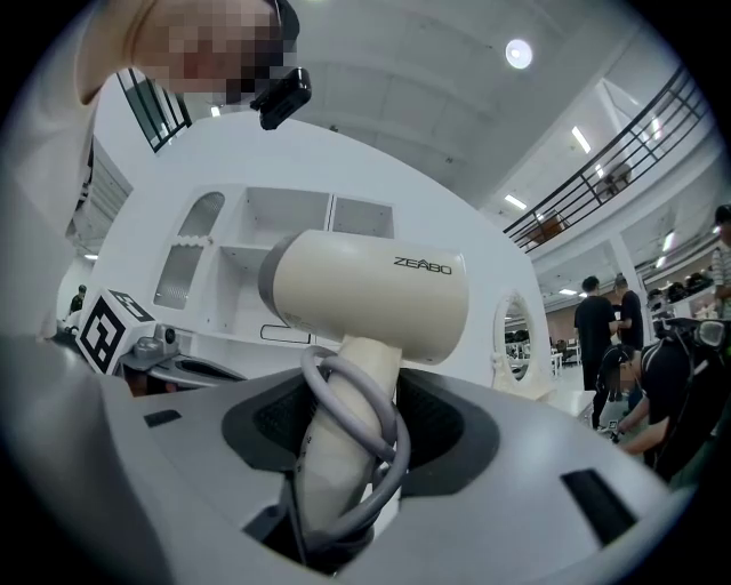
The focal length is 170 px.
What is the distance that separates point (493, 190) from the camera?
334.9cm

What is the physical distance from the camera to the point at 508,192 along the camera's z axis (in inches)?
131.85

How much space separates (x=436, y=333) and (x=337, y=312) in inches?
1.92

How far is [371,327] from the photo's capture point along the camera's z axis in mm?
81

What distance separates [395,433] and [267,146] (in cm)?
172.5

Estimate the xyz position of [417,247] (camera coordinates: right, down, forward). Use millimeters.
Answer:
(29, -23, 92)

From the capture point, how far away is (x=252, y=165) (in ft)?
3.05

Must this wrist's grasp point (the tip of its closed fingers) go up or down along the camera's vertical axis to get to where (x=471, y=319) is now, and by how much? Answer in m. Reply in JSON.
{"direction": "down", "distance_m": 0.133}

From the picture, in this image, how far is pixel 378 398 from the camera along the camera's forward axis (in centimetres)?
6.8

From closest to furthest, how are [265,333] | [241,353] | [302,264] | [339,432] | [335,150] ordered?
1. [339,432]
2. [302,264]
3. [265,333]
4. [241,353]
5. [335,150]

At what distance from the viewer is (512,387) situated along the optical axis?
0.82 m

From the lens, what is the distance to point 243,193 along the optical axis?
0.62 meters

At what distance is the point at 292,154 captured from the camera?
1057 mm

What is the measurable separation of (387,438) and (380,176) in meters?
1.47

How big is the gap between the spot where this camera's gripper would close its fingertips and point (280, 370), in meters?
0.73

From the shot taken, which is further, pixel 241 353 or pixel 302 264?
pixel 241 353

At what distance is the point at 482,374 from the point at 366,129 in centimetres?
494.4

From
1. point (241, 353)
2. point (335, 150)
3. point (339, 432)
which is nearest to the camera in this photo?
point (339, 432)

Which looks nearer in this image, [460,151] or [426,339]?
[426,339]

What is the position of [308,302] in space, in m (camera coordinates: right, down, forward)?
(-0.029, 0.007, 0.086)

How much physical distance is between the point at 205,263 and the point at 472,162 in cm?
584.1

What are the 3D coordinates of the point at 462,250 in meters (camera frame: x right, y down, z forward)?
(0.699, -0.276, 1.127)

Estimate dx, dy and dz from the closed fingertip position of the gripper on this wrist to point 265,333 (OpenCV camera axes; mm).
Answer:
(-308, 87, 391)

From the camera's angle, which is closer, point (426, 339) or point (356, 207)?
point (426, 339)

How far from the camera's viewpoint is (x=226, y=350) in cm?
63.4

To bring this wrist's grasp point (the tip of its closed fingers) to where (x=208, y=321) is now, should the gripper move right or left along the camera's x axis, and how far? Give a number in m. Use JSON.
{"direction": "left", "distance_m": 0.553}

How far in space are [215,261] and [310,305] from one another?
26.77 inches
